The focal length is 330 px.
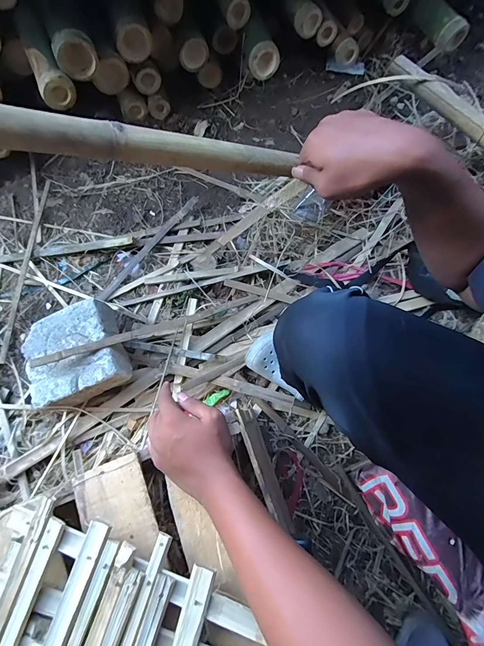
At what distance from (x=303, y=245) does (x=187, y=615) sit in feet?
2.544

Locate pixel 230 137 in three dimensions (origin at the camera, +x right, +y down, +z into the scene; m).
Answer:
(-0.036, -0.571, 1.014)

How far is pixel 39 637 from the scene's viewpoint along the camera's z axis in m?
0.375

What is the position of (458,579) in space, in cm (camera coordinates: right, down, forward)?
(30.7, 36.3, 46.8)

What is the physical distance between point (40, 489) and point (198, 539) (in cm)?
51.0

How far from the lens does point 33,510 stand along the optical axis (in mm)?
403

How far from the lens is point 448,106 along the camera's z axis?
63.7 cm

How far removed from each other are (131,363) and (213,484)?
1.566 feet

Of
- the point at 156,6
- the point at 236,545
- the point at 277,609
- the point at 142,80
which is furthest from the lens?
the point at 142,80

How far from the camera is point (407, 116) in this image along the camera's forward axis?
35.82 inches

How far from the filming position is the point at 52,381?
2.289 ft

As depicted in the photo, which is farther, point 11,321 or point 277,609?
point 11,321

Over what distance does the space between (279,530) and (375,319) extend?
229 millimetres

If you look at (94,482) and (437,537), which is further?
(437,537)

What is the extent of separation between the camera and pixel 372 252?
882 millimetres

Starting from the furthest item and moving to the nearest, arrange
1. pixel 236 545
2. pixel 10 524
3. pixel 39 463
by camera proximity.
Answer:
pixel 39 463
pixel 10 524
pixel 236 545

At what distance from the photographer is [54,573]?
40.5 cm

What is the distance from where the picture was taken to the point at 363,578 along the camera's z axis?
66.7 centimetres

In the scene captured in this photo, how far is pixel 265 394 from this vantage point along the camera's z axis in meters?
0.725

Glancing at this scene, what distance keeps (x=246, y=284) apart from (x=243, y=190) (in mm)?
292

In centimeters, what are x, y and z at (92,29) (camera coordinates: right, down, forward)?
(-34.0, -66.6, 74.8)

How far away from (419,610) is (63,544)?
0.682 metres

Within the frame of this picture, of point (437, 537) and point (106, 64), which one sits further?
point (106, 64)
